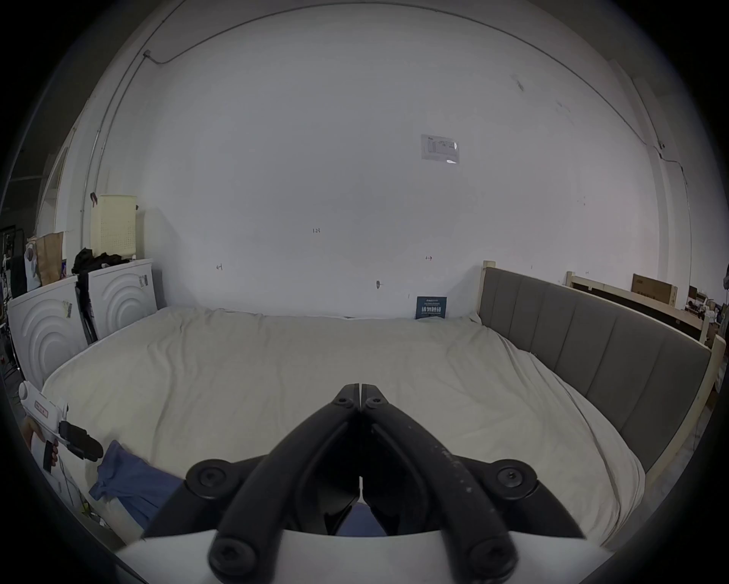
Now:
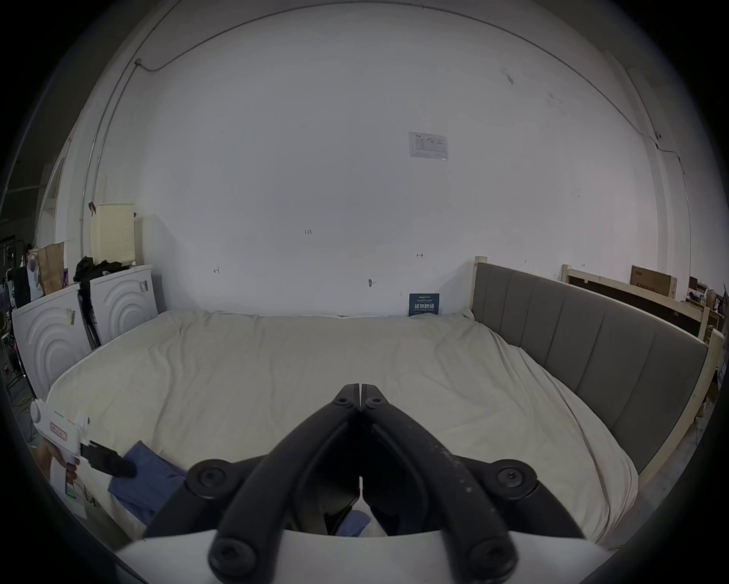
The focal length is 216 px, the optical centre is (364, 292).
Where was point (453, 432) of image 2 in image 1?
[471, 436]
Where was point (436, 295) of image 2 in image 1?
[444, 299]
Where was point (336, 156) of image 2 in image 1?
[347, 155]
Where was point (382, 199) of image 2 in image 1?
[393, 200]
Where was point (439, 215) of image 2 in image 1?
[448, 218]
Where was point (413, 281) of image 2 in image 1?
[421, 285]
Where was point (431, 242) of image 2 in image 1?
[440, 245]
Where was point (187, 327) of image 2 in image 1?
[188, 325]
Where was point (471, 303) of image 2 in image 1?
[478, 307]
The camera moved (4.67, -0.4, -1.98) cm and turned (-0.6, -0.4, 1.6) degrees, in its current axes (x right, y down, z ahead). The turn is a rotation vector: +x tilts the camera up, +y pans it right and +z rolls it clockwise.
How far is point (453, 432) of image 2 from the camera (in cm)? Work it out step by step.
Match in image 1: (471, 436)
Lens distortion: too large to triangulate
Depth by eye ≈ 38.2 cm
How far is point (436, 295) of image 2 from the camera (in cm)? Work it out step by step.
Match in image 1: (444, 299)
Lens distortion: small
Corrected for the turn = (444, 299) rotated by (0.6, 0.4, -1.6) degrees = (446, 294)
Shift in x = 446 - 436 = 10 px
Pixels from centre = 446 - 364 = 82 px
Depth = (focal length · move right - pixels from centre · move ahead) / shift = (216 · 4.67 - 82 · (-1.98)) / 10 = (1008.72 - (-162.36)) / 10 = 1171.08 / 10 = 117.1 cm
